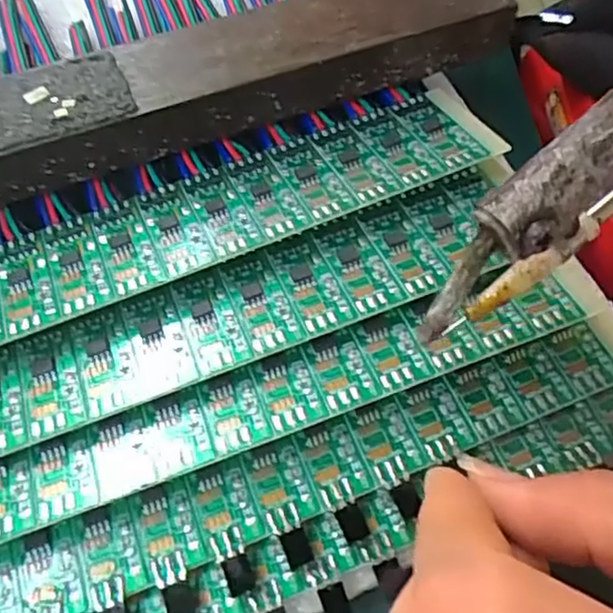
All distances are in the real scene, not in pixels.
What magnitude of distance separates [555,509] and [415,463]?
0.098 feet

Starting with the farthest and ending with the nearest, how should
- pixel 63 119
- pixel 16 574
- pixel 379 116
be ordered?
pixel 379 116, pixel 63 119, pixel 16 574

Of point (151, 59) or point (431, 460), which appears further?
point (151, 59)

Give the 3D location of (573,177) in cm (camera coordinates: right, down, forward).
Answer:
(4.6, -2.2, 11.7)

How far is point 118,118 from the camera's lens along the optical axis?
0.521ft

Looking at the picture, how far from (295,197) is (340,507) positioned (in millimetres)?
72

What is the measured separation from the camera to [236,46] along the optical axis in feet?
0.562

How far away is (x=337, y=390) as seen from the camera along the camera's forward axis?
144mm

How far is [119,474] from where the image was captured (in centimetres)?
13.6

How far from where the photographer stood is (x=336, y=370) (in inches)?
5.78

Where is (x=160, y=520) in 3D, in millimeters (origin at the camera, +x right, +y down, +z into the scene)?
(-30, 44, 140)

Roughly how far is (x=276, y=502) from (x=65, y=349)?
0.057m

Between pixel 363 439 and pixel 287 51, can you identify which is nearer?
pixel 363 439

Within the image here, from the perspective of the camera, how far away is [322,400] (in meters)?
0.143

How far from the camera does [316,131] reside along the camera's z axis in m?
0.179

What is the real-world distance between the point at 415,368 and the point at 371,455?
0.021 metres

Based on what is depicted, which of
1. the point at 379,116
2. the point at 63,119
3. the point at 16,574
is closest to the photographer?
the point at 16,574

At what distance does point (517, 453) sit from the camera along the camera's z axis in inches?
5.87

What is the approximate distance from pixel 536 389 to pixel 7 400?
11.4 cm

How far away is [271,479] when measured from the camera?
0.471 ft

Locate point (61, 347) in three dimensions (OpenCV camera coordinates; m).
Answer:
(-0.055, 0.009, 0.151)

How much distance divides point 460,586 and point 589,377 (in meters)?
0.073
